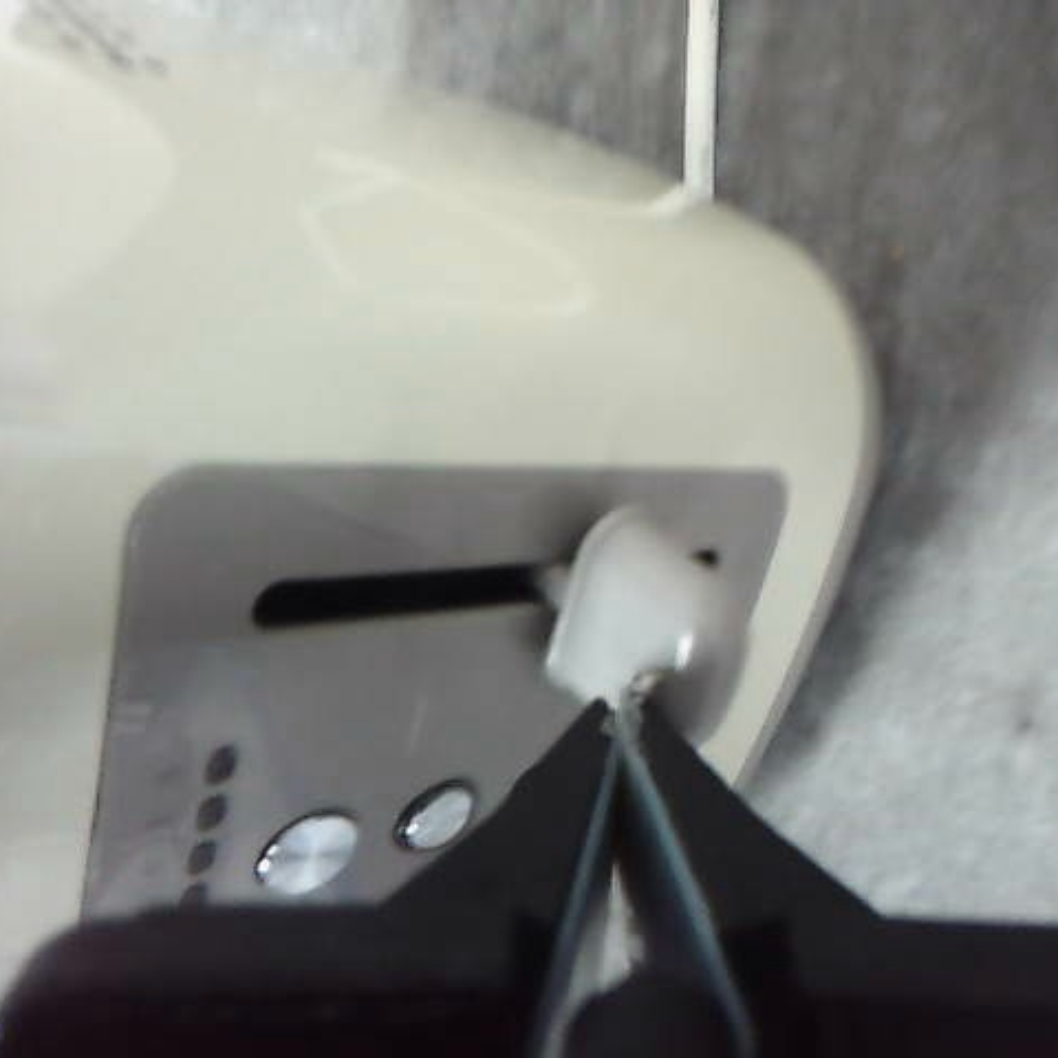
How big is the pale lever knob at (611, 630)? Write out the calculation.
Physical span ≈ 2.7 cm
Endpoints: (556, 686), (688, 553)
Span in pixels = √((688 - 556)² + (686 - 553)²) = 187 px
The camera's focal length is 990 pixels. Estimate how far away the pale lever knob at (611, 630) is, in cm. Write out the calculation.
Depth = focal length × physical span / span in pixels = 990 × 2.7 / 187 = 14.3 cm
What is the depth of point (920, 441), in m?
0.202
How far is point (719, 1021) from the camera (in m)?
0.074
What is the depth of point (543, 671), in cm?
14.6
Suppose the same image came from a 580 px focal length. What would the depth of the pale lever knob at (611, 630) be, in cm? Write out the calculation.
Depth = focal length × physical span / span in pixels = 580 × 2.7 / 187 = 8.4 cm
